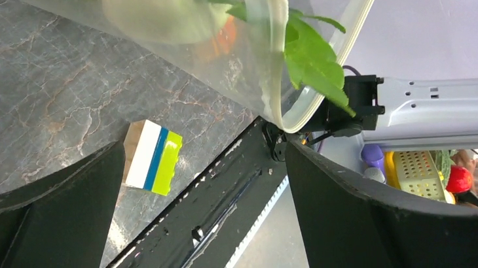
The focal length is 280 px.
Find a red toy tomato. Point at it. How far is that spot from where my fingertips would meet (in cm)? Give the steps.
Where the fingertips would meet: pixel (204, 147), depth: about 14.9 cm
Red toy tomato: pixel (461, 180), depth: about 75.2 cm
Ahead = object depth - fingertip depth = 75.2 - 14.9 = 60.3 cm
Right of the fingertips: about 68.1 cm
Down from the fingertips: about 16.5 cm
Straight-line distance = sqrt(ahead^2 + right^2 + down^2) = sqrt(60.3^2 + 68.1^2 + 16.5^2) = 92.4 cm
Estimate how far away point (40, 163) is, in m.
0.24
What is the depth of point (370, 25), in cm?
65.4
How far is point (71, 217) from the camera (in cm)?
9.0
